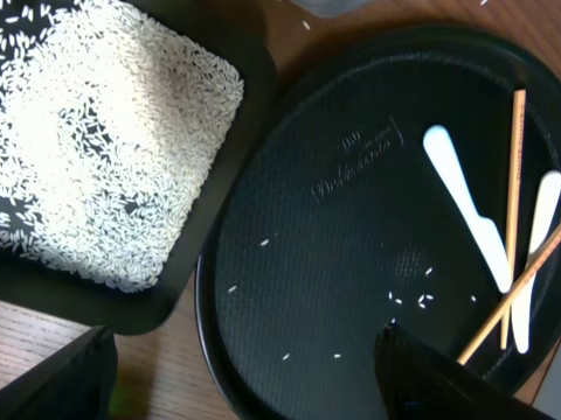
For the round black tray at <338, 235>, what's the left/right correction for the gripper?
Right: 6.9 cm

Does the shallow black tray at <222, 222> lie closer than 10 cm to the tips of the claw?
No

Distance from the jaw tips to the round black tray at <338, 235> along the approach axis?
18.3 cm

